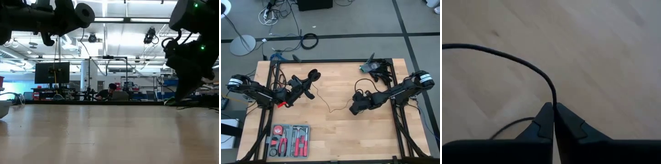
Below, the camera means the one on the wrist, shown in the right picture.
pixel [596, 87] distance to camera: 14 centimetres
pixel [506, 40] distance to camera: 14 centimetres
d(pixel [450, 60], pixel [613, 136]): 17 centimetres
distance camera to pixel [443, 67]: 13 centimetres
